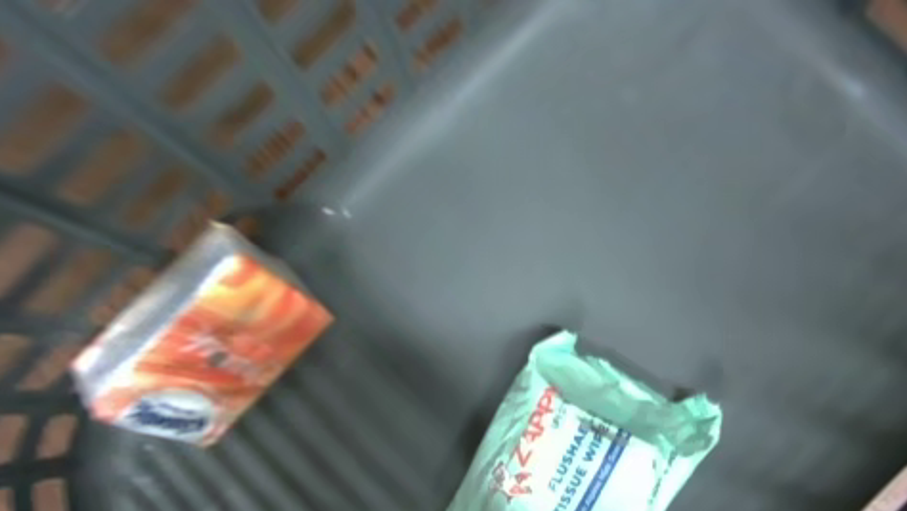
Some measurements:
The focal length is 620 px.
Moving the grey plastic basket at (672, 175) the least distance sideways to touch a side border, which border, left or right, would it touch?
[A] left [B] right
[B]
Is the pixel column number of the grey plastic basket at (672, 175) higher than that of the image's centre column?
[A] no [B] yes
[B]
